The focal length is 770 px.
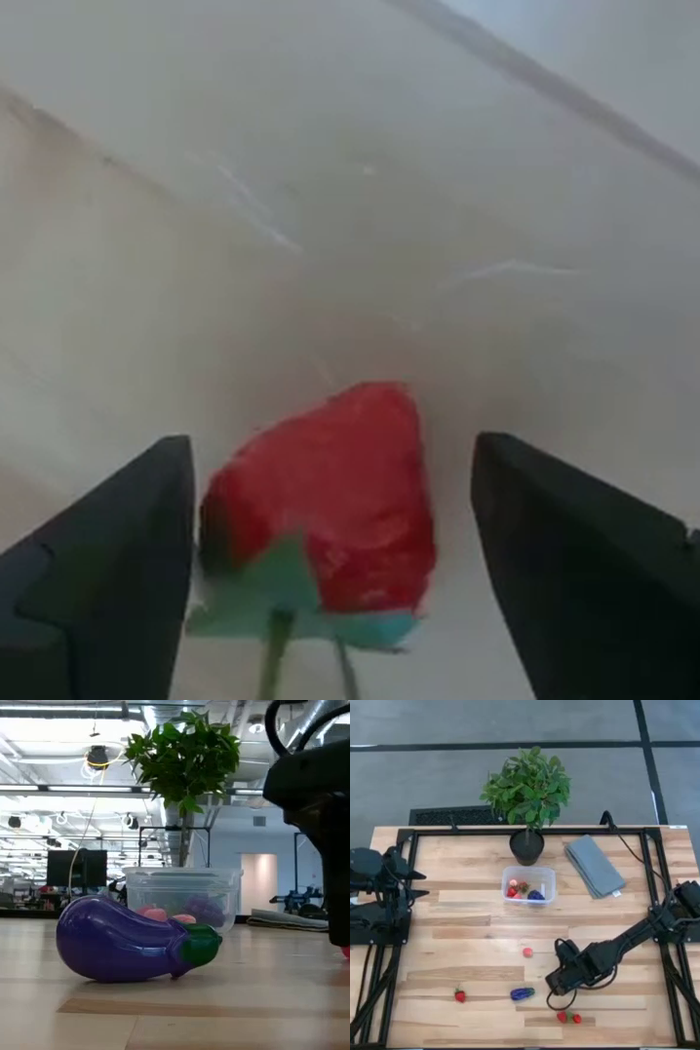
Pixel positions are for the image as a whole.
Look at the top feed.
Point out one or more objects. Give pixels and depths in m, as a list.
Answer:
- red strawberry [319, 497]: 0.090 m

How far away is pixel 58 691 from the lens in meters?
0.054

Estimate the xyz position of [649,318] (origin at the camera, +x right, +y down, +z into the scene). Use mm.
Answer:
(41, -5, 112)

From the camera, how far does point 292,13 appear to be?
0.108 metres

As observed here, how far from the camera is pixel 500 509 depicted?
0.098m

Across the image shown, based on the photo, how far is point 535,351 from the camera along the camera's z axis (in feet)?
0.374

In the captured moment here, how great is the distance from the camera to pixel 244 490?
9.3 centimetres

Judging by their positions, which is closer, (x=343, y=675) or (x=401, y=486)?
(x=401, y=486)

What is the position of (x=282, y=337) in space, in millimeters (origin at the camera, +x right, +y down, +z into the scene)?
(-10, -2, 116)

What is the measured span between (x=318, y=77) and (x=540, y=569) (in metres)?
0.071

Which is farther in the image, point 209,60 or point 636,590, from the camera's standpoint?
point 209,60

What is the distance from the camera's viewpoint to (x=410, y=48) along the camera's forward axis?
10.8 centimetres

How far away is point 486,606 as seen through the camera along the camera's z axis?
0.397ft

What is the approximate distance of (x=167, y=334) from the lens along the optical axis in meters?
0.116

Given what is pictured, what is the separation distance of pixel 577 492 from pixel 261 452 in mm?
37

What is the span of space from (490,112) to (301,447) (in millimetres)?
54

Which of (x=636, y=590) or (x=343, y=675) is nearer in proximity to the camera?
(x=636, y=590)

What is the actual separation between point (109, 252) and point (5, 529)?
5.0 cm
